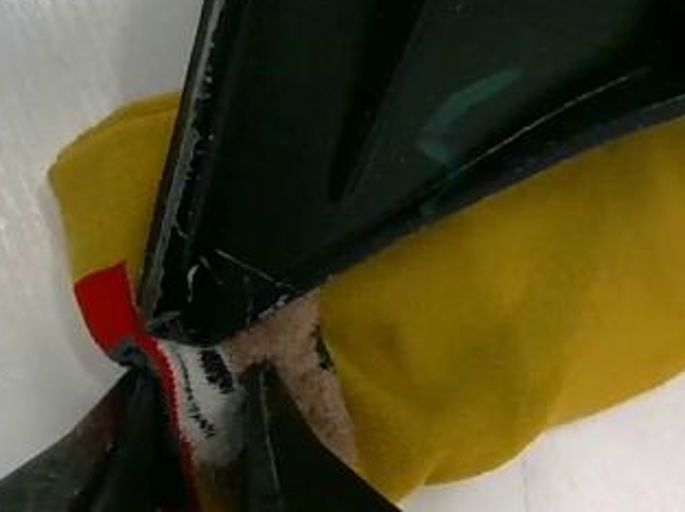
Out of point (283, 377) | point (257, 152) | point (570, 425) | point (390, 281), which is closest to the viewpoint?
point (257, 152)

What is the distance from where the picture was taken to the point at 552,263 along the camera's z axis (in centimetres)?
17.0

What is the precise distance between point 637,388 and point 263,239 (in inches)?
3.93

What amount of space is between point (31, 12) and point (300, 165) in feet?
0.223

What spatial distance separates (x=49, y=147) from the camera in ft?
0.486

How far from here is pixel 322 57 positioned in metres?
0.106

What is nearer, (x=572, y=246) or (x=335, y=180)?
(x=335, y=180)

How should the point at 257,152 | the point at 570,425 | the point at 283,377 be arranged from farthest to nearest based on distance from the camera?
the point at 570,425
the point at 283,377
the point at 257,152

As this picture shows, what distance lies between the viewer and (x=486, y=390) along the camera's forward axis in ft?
0.535

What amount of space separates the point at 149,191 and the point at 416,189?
0.137 feet

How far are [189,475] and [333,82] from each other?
64 mm

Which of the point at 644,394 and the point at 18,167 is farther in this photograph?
the point at 644,394

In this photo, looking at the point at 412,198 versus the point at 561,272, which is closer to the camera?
the point at 412,198

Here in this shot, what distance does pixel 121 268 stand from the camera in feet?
0.425

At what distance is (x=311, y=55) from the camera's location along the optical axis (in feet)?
0.348

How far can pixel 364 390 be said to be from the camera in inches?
6.03

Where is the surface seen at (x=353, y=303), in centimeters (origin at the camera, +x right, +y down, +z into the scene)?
(0.2, 0.9, 15.7)

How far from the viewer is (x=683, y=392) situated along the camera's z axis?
0.633ft

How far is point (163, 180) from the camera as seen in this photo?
0.120 metres

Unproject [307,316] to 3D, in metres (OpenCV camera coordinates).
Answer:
(-0.006, 0.010, 0.143)

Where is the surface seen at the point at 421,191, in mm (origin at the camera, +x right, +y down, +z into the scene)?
(10, -9, 119)

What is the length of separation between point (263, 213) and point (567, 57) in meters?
0.043

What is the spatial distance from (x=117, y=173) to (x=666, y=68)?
78 millimetres
